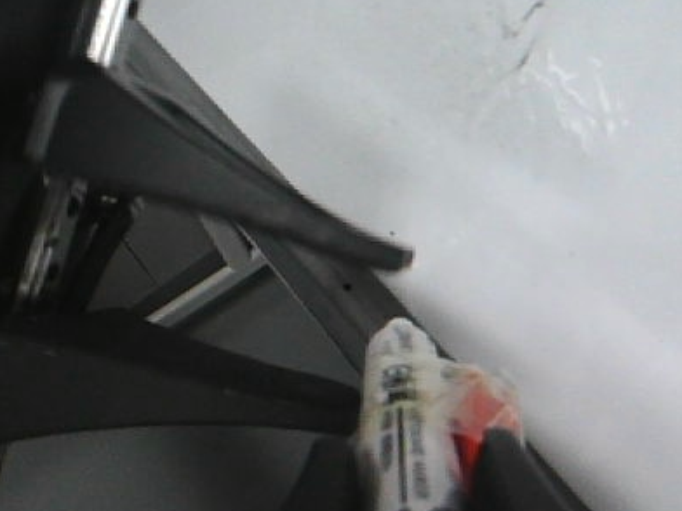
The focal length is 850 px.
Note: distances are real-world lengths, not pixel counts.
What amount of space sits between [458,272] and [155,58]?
0.712 feet

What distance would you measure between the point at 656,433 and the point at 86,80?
16.8 cm

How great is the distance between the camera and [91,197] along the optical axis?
0.635ft

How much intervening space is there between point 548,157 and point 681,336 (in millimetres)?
68

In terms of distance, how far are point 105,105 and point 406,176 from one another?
0.148 metres

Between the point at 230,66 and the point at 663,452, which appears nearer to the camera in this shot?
the point at 663,452

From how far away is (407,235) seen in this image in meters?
0.299

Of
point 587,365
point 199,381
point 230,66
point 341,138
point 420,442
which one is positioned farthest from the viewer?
point 230,66

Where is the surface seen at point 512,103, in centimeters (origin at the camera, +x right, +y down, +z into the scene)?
(5.4, -4.8, 26.7)

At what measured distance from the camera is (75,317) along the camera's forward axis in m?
0.182

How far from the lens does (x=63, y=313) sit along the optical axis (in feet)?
0.600

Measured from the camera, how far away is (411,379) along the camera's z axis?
13.3 cm

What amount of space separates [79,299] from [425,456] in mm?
108

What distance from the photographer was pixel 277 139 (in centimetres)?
35.7

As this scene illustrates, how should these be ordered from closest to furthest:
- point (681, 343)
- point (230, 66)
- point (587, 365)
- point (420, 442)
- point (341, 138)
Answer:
point (420, 442) < point (681, 343) < point (587, 365) < point (341, 138) < point (230, 66)

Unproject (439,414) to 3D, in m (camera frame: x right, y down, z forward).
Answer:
(0.014, 0.023, 0.123)

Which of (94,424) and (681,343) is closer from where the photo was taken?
(94,424)

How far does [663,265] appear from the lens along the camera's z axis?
0.744 ft

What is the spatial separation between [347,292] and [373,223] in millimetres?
28

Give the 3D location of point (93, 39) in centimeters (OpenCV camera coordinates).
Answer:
(-5.0, -4.4, 18.1)

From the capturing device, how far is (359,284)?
0.314 m

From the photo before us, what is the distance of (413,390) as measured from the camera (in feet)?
0.423

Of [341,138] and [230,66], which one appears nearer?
[341,138]
